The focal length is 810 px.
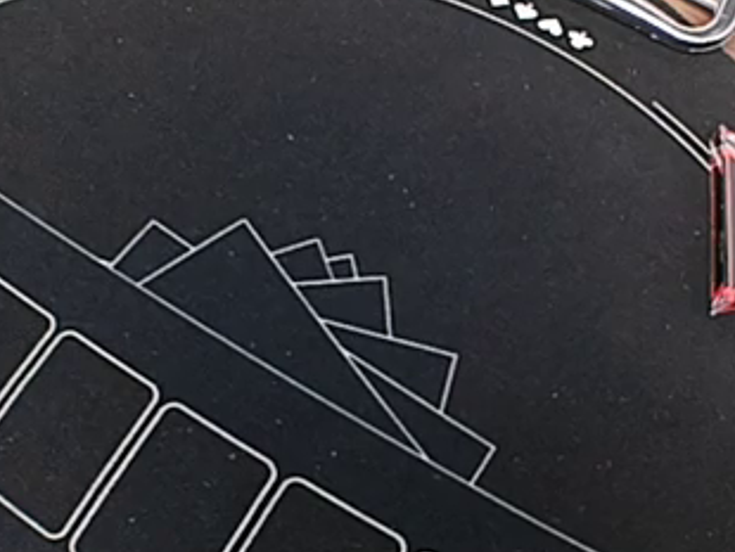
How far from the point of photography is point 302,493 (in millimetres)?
185

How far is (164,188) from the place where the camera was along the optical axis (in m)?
0.225

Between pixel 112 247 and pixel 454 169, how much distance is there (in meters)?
0.100

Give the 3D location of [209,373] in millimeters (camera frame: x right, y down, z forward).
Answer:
(-40, 24, 199)

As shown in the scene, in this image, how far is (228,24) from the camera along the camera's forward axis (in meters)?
0.259

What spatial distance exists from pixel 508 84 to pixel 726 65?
8.9 cm

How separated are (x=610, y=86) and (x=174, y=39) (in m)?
0.146

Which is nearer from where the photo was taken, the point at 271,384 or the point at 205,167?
the point at 271,384

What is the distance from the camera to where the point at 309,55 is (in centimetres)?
25.4

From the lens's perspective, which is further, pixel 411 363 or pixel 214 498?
pixel 411 363

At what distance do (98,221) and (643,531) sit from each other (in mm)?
168

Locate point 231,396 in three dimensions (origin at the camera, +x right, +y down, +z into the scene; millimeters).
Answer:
(-34, 29, 196)

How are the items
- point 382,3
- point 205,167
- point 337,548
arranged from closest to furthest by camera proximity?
point 337,548 → point 205,167 → point 382,3

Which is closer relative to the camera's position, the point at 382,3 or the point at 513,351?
the point at 513,351

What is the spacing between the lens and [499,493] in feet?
0.616

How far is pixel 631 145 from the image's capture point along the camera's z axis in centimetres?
24.6

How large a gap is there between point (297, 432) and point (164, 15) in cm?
15.2

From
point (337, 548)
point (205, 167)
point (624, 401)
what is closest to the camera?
point (337, 548)

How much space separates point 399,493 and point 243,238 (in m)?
0.081

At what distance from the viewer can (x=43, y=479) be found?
182 mm

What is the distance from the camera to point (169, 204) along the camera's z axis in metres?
0.223

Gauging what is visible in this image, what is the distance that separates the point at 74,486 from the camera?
182 mm

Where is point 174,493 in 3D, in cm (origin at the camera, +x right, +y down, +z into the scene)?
(-4.7, 5.0, 18.3)
